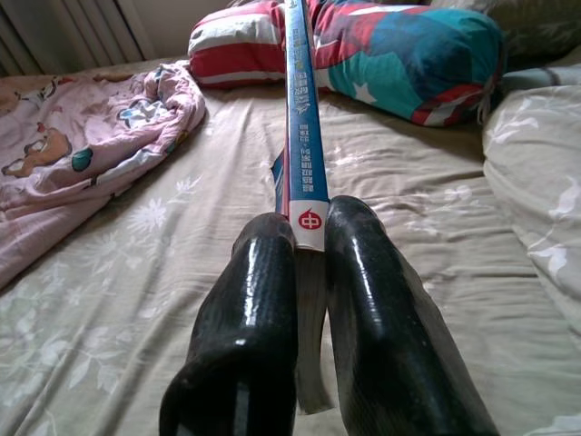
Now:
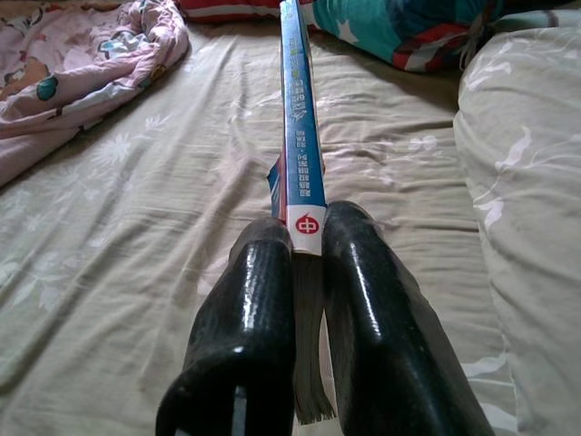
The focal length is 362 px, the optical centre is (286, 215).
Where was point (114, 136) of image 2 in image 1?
[147, 202]
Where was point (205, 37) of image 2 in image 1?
[220, 102]
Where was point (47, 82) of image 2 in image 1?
[82, 153]
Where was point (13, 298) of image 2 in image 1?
[68, 380]
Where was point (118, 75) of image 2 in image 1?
[146, 142]
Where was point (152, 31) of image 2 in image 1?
[173, 99]
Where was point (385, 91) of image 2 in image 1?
[409, 145]
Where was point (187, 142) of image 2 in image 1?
[223, 204]
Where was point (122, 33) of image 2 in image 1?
[139, 101]
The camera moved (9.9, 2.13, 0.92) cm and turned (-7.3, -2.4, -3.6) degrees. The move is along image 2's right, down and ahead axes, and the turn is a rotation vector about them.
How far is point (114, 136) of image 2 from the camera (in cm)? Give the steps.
Same point in image 1: (147, 202)
Lens distortion: small
Without the rotation = (147, 202) rotated by (7.3, 2.4, 3.6) degrees = (165, 148)
Shift in x = 165 - 114 = 51 px
Pixels from centre = 165 - 286 = -121 px
Depth = (focal length * move right - pixels from centre * move ahead) / shift = (362 * 9.9 - (-121) * 0.92) / 51 = (3583.8 - (-111.32)) / 51 = 3695.12 / 51 = 72.5 cm
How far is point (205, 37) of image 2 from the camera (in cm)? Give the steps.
Same point in image 1: (220, 102)
Lens distortion: small
Without the rotation = (220, 102) rotated by (7.3, 2.4, 3.6) degrees = (242, 46)
Shift in x = 242 - 205 = 37 px
Pixels from centre = 242 - 286 = -44 px
Depth = (focal length * move right - pixels from centre * move ahead) / shift = (362 * 9.9 - (-44) * 0.92) / 37 = (3583.8 - (-40.48)) / 37 = 3624.28 / 37 = 98.0 cm
